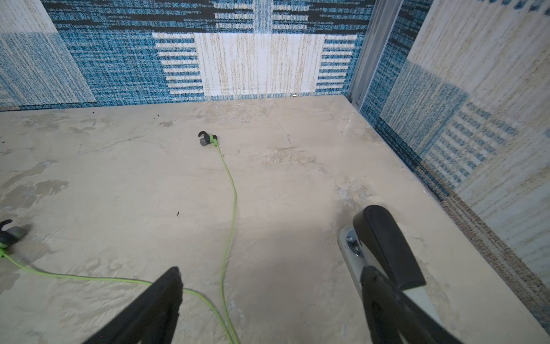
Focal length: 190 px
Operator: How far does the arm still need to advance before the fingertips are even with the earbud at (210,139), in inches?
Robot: 9.3
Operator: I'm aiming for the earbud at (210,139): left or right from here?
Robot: left
